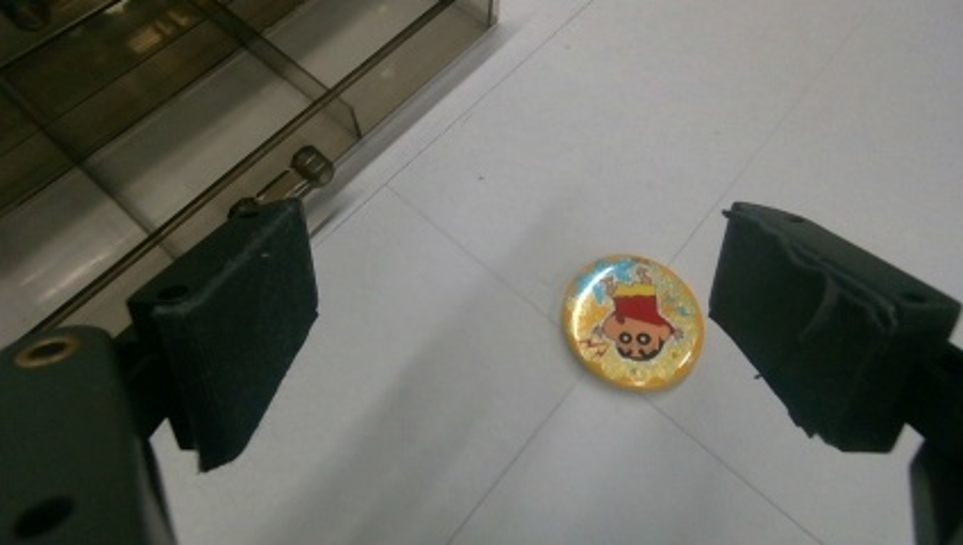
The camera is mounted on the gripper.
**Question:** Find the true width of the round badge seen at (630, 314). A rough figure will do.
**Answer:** I'd say 4 cm.

